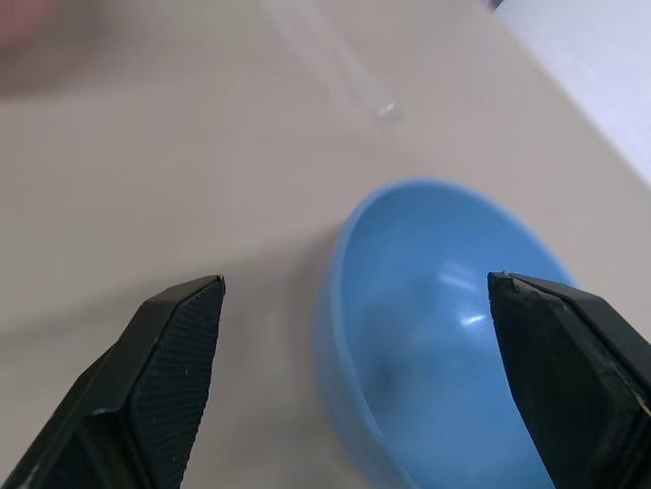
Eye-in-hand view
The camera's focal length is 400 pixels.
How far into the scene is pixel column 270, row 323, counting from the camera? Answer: 17 cm.
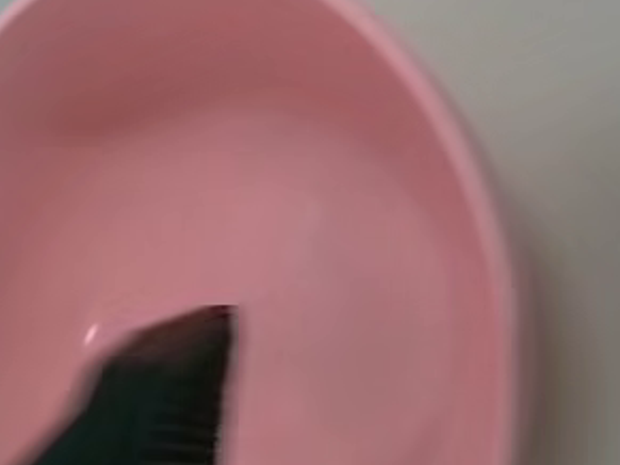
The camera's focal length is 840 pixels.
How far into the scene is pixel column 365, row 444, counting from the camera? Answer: 17 cm.
